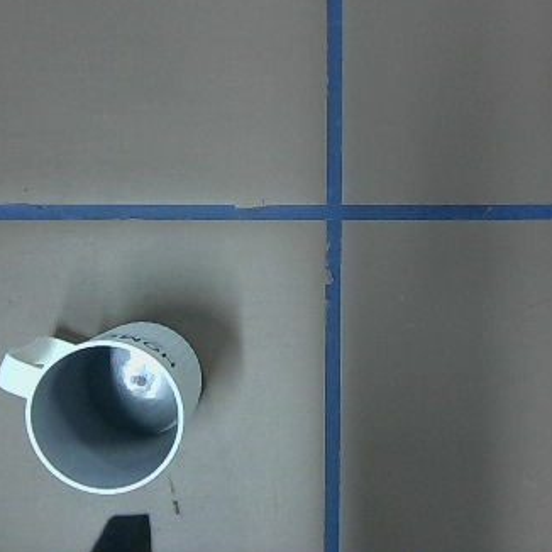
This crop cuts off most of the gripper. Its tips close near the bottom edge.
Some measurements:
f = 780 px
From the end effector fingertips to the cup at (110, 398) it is 39 cm.
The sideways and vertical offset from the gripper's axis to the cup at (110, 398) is 15 cm to the left and 7 cm down.
